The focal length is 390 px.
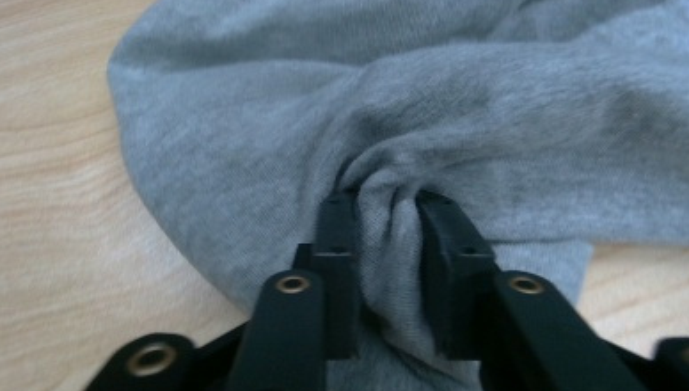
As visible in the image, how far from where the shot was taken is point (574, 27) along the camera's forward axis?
0.439 feet

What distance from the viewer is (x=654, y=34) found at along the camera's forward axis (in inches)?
5.03

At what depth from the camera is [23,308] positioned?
0.362ft

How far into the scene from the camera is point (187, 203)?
9.9cm

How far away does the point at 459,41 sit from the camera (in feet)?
0.433

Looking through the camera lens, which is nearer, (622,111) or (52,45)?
(622,111)

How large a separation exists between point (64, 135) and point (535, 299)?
14.7 centimetres

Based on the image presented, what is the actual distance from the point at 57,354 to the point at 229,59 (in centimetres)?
10.0

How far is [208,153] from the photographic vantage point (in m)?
0.105

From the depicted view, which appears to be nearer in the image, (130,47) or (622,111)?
(622,111)

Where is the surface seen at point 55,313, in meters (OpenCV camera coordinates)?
(-0.083, 0.034, 0.110)

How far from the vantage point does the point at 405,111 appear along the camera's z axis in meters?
0.099

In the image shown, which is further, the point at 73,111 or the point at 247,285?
the point at 73,111

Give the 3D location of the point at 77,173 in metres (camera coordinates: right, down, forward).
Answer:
(-0.087, -0.007, 0.125)

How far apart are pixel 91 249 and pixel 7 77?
75mm

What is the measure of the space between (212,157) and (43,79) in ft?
0.279

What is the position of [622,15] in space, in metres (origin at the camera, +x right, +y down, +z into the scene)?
(0.098, -0.064, 0.135)

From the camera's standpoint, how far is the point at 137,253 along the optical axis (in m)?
0.116

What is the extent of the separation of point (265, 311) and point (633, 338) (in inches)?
4.27

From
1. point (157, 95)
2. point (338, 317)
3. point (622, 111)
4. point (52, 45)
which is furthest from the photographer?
point (52, 45)

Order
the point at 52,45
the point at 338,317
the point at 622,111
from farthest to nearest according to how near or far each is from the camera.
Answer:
the point at 52,45, the point at 622,111, the point at 338,317

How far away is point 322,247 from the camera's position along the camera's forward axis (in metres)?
0.076

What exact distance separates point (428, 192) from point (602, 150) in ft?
0.154
